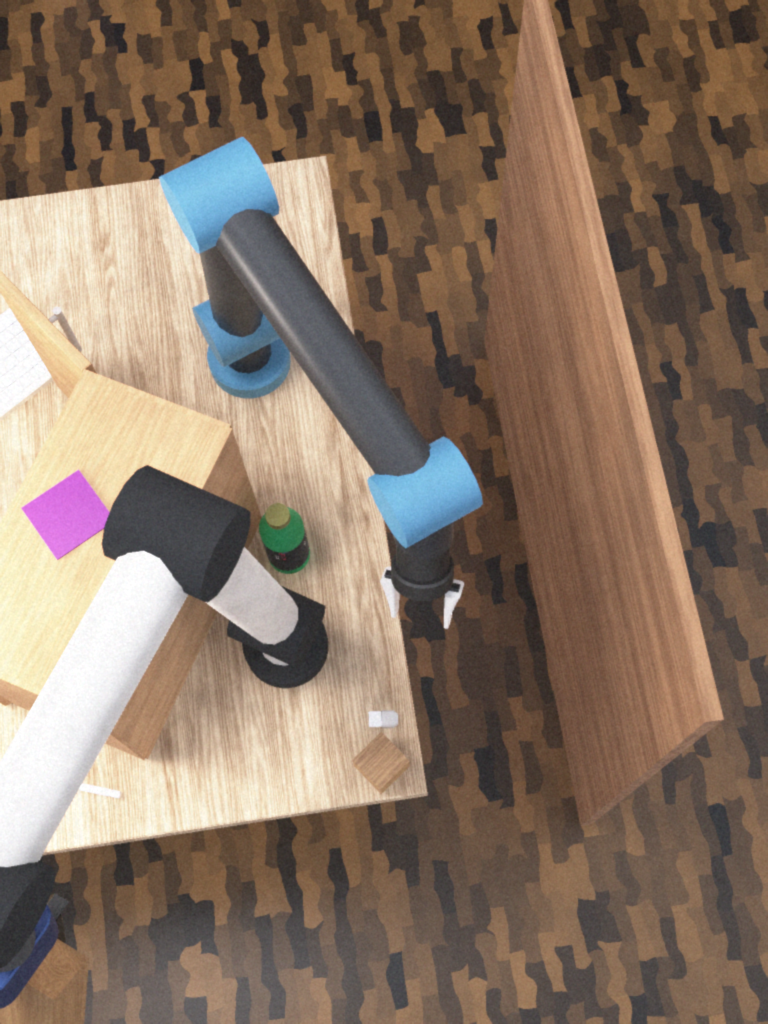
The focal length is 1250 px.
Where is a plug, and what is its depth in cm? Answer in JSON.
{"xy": [383, 719], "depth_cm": 158.1}
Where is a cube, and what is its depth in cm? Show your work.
Location: (381, 762)
Opposite edges: (366, 747), (396, 779)
Size in pixels = sqrt((396 - 366)**2 + (779 - 747)**2) = 44 px
True size ~ 5.3 cm
Distance from the camera = focal length * true size / size in pixels = 1250 * 5.3 / 44 = 150.6 cm
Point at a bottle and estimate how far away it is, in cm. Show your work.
Location: (284, 539)
Opposite edges: (263, 543), (305, 533)
Size in pixels = sqrt((305 - 263)**2 + (543 - 533)**2) = 43 px
True size ~ 5.4 cm
Distance from the camera = focal length * true size / size in pixels = 1250 * 5.4 / 43 = 157.0 cm
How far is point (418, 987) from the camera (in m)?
2.147
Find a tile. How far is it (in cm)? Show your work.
Location: (67, 514)
Opposite edges: (39, 534), (96, 494)
Size in pixels = sqrt((96 - 39)**2 + (534 - 494)**2) = 70 px
True size ~ 7.6 cm
Distance from the camera = focal length * true size / size in pixels = 1250 * 7.6 / 70 = 135.7 cm
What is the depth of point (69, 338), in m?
1.637
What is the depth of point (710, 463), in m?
2.467
